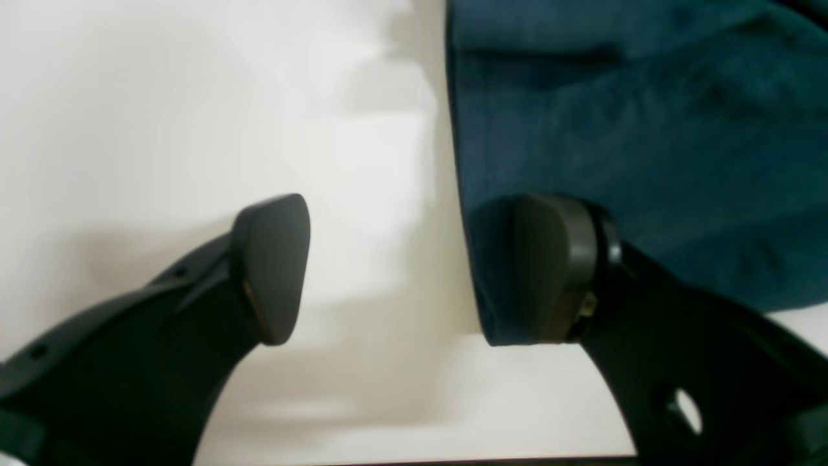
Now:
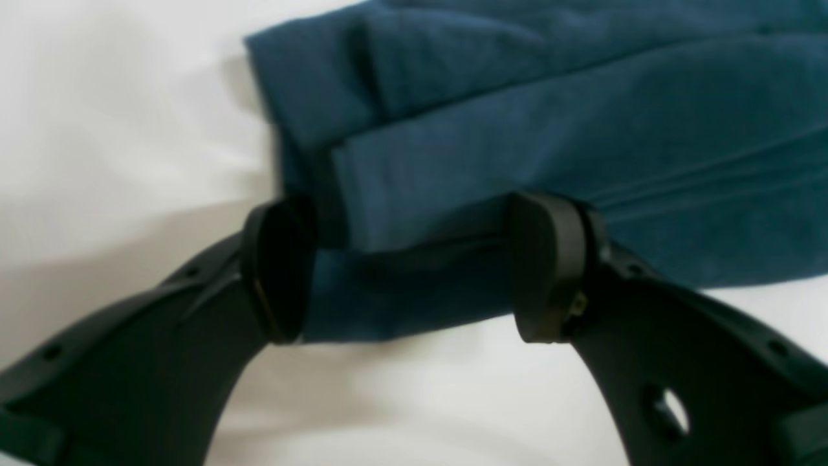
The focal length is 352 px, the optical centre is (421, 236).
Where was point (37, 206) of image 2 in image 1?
[142, 107]
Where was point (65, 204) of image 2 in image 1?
[161, 101]
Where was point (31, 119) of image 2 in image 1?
[129, 30]
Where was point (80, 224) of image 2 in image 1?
[174, 118]
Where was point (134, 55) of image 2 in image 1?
out of view
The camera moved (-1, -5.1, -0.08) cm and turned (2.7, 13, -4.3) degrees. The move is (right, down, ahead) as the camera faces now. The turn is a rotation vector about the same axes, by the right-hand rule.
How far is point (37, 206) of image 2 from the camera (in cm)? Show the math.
In image 1: (142, 107)
Lens distortion: too large to triangulate
Depth ≈ 12.9 cm
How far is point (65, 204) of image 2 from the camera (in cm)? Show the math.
In image 1: (161, 101)
Lens distortion: small
Corrected for the turn = (161, 101) rotated by (-2.7, -13, 4.3) degrees = (32, 65)
Parallax in y = 65 − 204 = -139 px
Pixels from centre = 65 − 236 = -171 px
Depth = (focal length × move down − pixels from centre × move ahead) ÷ parallax = (352 × (-5.1) − (-171) × (-0.08)) ÷ (-139) = (-1795.2 − 13.68) ÷ (-139) = -1808.88 ÷ (-139) = 13.0 cm
